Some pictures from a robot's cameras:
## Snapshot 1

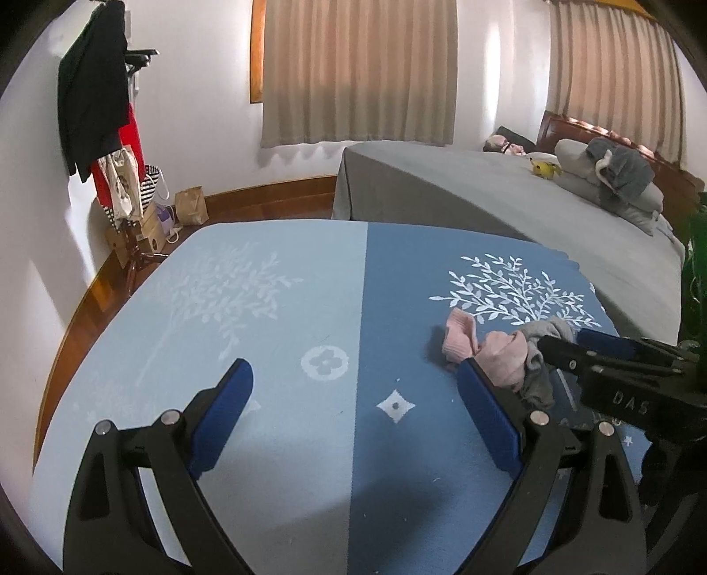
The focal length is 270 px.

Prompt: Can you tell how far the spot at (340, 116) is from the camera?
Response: 1.68 m.

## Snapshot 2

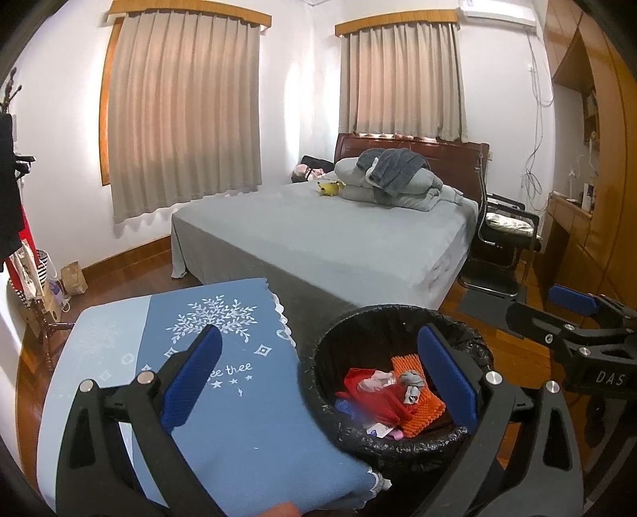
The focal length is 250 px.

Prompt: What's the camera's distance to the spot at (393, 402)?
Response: 0.39 m.

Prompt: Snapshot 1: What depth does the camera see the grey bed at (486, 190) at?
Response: 0.77 m.

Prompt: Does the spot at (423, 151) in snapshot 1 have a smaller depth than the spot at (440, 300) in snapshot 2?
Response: No.

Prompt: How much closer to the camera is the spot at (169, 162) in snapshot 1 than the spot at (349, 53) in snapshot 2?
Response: 0.76 m.

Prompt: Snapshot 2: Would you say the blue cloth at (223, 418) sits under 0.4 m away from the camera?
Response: Yes.

